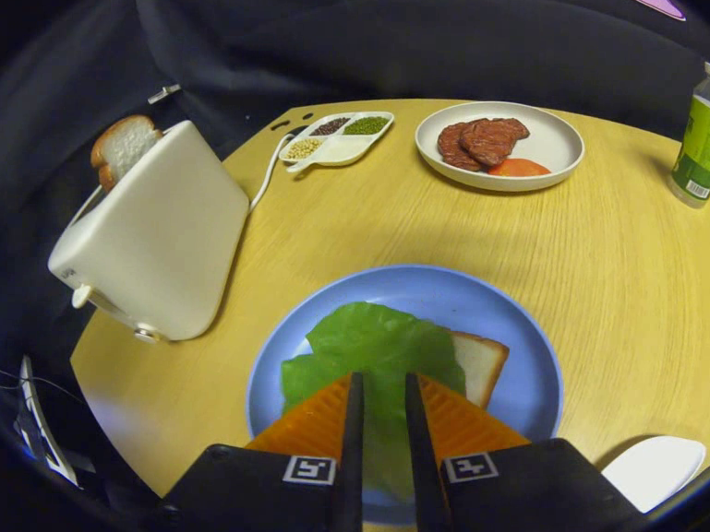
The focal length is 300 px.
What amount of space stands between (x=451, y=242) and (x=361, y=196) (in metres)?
0.121

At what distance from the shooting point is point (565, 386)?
0.491ft

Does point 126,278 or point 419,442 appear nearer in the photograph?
point 419,442

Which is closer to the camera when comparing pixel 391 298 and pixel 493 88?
pixel 391 298

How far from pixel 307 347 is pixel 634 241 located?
0.974 feet

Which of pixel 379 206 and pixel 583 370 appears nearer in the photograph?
pixel 583 370

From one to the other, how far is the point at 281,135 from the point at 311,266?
1.210 ft

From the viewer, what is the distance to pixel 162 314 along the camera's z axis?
0.224 metres

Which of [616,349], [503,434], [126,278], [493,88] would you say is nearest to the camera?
[503,434]

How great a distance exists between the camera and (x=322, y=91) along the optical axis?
580 millimetres

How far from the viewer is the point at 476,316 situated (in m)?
0.185

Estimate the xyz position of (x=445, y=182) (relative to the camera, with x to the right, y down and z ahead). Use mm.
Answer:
(93, -101, 293)

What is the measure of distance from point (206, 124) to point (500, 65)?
30.73 inches

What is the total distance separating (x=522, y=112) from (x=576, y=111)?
0.173 m

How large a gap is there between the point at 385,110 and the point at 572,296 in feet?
1.441

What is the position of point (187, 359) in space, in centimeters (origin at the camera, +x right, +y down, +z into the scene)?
(-17.6, 11.0, 26.8)

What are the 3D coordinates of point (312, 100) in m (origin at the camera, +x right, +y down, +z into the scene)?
(-0.111, -0.451, 0.615)

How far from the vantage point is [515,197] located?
0.831ft

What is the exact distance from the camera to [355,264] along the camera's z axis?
0.267 m

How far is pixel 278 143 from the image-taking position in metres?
0.486

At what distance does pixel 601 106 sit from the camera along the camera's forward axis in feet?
1.015

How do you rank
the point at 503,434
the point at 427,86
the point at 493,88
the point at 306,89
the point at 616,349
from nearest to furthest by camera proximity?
the point at 503,434
the point at 616,349
the point at 493,88
the point at 427,86
the point at 306,89

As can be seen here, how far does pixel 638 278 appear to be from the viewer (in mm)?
164
